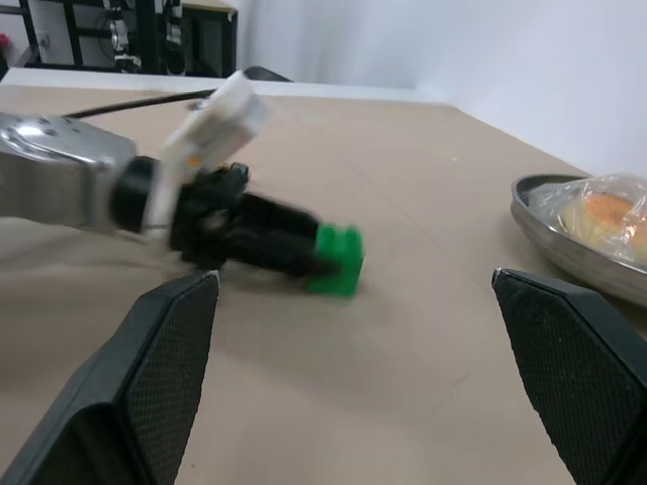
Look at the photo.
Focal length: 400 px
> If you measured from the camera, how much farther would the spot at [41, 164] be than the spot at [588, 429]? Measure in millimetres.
142 millimetres
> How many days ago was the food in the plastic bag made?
I can't tell from the photo when the food was made.
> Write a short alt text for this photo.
Robot arm holding a green block over a tan table
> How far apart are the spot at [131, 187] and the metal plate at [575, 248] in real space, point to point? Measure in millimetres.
291 millimetres
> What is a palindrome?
A palindrome is a word or phrase that reads the same forwards and backwards, such as "level".
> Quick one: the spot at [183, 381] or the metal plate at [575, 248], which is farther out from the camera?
the metal plate at [575, 248]
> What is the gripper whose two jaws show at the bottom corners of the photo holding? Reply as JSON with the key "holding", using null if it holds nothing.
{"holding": null}
